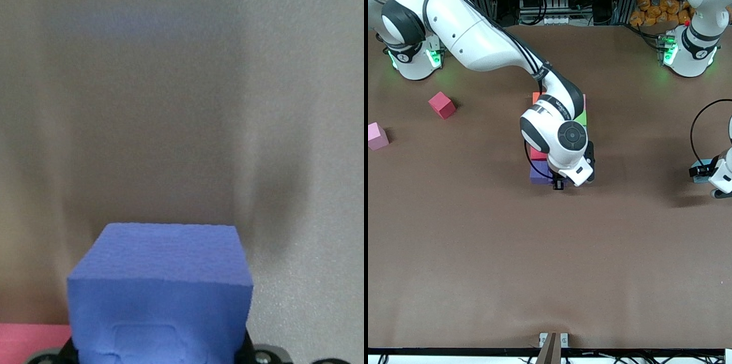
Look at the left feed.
How far does the point at (274, 294) lie from the point of view of this shot?
17.5 centimetres
Give the depth of the point at (148, 270) relative to the camera.
11.8 centimetres
How much farther into the scene does the point at (32, 279) lie than the point at (332, 179)?
3.0 centimetres
